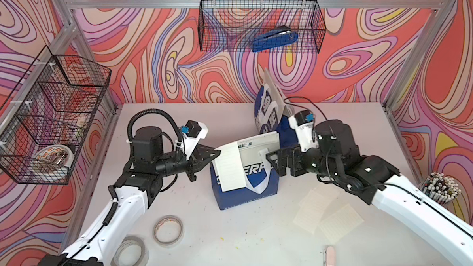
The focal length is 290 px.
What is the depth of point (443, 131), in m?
0.939
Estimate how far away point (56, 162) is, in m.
0.723
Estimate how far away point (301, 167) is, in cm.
67.0
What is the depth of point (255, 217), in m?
0.921
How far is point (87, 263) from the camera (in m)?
0.425
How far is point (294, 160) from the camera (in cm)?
65.8
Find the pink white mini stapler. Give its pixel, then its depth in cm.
(330, 251), 82.0 cm
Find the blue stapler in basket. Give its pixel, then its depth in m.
(279, 37), 0.910 m
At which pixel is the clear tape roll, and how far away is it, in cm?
(116, 263), 82.3 cm
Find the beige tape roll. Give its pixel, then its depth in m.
(168, 230), 0.890 m
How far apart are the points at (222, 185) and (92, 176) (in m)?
0.553
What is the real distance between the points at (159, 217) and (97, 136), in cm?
47.7
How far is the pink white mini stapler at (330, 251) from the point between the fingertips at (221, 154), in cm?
41.7
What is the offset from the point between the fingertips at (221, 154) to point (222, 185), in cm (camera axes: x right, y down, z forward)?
0.1, 9.0, 4.1
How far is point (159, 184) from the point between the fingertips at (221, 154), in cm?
19.0
